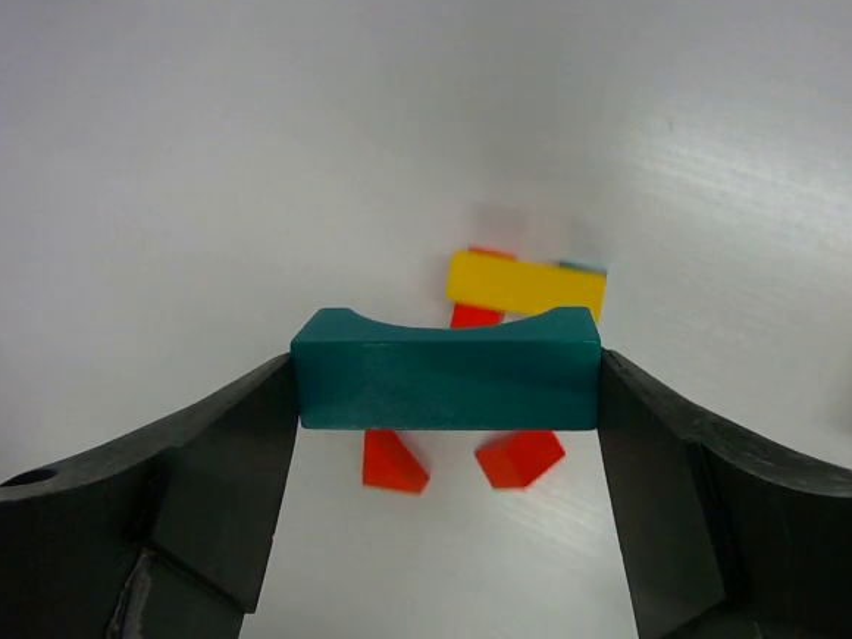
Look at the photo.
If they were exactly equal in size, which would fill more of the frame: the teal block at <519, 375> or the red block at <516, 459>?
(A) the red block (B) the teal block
B

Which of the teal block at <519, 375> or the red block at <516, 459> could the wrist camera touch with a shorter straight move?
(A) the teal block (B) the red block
A

